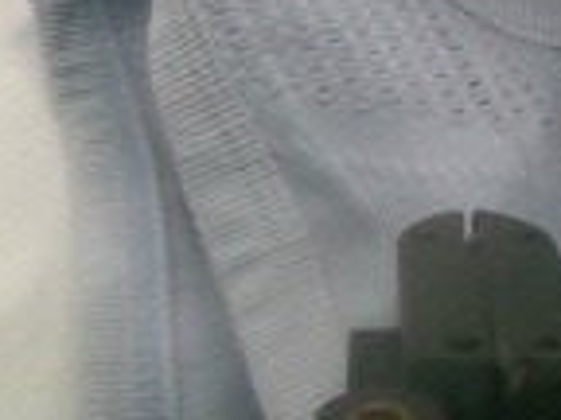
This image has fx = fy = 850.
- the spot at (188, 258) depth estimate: 13 cm.
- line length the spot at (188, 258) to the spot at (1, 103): 5 cm.
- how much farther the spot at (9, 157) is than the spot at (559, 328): 7 cm.
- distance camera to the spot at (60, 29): 15 cm.
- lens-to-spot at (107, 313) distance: 13 cm.
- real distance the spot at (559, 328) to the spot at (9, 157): 10 cm.
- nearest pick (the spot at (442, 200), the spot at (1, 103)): The spot at (442, 200).
